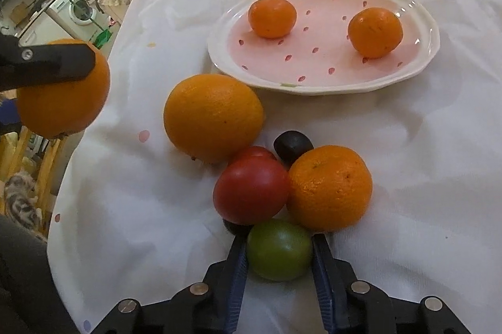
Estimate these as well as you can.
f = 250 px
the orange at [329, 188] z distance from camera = 11 cm
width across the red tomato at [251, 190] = 4 cm
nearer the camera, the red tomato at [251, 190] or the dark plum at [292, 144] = the red tomato
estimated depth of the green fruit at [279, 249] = 11 cm
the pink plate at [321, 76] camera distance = 17 cm
